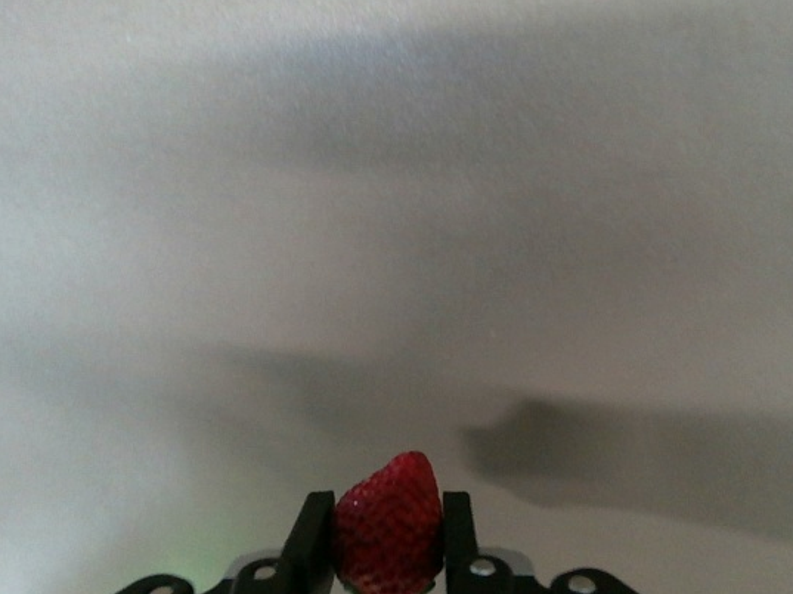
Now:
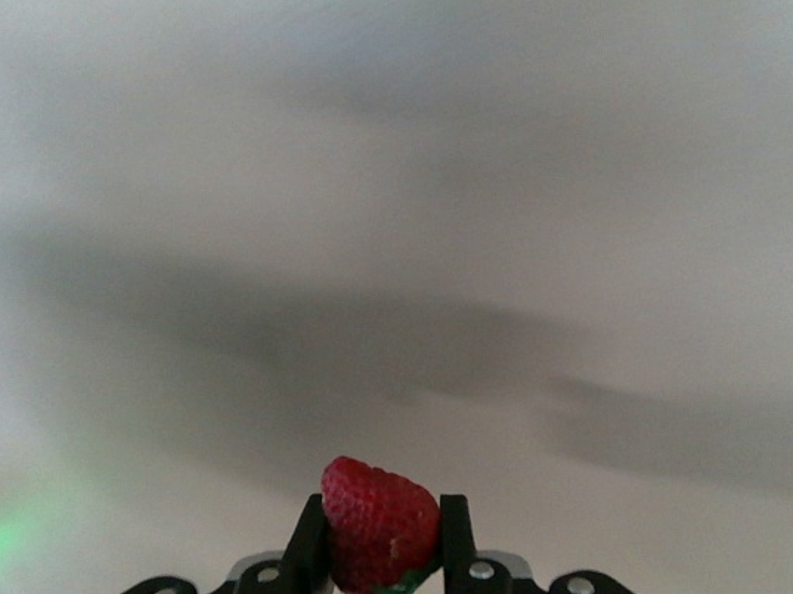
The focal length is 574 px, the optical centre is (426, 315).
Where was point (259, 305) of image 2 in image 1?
[745, 241]
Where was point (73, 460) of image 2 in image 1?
hidden
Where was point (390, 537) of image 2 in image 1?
moved
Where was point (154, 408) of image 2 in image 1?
[456, 460]
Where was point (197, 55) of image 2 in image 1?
out of view
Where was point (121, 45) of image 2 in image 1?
out of view
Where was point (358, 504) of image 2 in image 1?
moved
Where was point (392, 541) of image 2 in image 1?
moved
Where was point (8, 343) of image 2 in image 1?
[208, 383]
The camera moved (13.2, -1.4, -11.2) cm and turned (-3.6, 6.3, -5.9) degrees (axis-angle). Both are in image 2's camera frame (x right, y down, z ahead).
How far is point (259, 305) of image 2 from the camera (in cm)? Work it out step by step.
Match in image 1: (745, 241)
Lens distortion: small
Corrected for the turn = (745, 241) rotated by (3.6, -6.3, 5.9) degrees = (676, 238)
Parallax in x = 676 − 259 = 417 px
Pixels from centre = 676 − 426 = 250 px
Depth = (focal length × move right − pixels from centre × move ahead) / parallax = (574 × 13.2 − 250 × (-11.2)) / 417 = (7576.8 − (-2800)) / 417 = 10376.8 / 417 = 24.9 cm
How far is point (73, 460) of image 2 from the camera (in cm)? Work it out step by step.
Match in image 1: hidden, so can't triangulate
Estimated depth ≈ 36.9 cm
